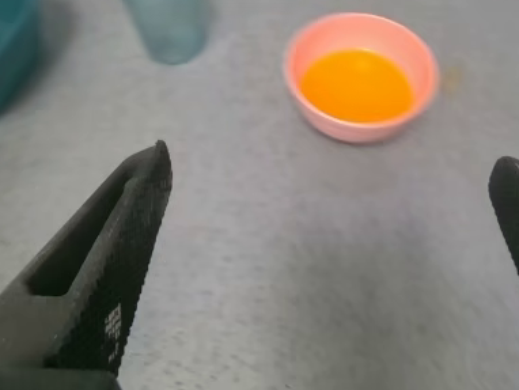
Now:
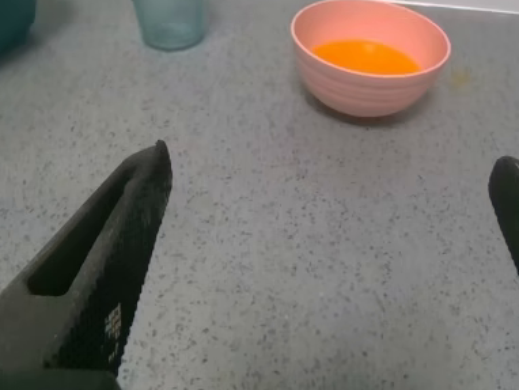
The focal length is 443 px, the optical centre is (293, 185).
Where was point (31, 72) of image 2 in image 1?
[54, 103]
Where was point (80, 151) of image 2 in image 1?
hidden
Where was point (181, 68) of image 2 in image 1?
[187, 86]
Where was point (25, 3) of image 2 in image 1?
[35, 37]
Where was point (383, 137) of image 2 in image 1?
[374, 157]
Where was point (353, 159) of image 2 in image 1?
[346, 185]
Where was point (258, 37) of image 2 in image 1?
[257, 36]
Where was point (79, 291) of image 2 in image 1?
on the gripper
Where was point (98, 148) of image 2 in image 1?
hidden
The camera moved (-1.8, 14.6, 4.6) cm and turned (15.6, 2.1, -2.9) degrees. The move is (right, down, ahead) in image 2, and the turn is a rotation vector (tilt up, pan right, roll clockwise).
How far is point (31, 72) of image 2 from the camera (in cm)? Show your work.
In image 1: (54, 103)
Lens distortion: small
With the camera's turn undone = (54, 103) rotated by (-15.6, -2.1, 2.9) degrees = (38, 212)
Shift in y = 212 - 72 = 140 px
Pixels from centre = 212 - 185 = 27 px
Depth = (focal length * move down - pixels from centre * move ahead) / shift = (443 * 14.6 - 27 * 4.6) / 140 = (6467.8 - 124.2) / 140 = 6343.6 / 140 = 45.3 cm
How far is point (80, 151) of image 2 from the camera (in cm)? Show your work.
In image 1: hidden, so can't triangulate
Estimated depth: about 37.6 cm
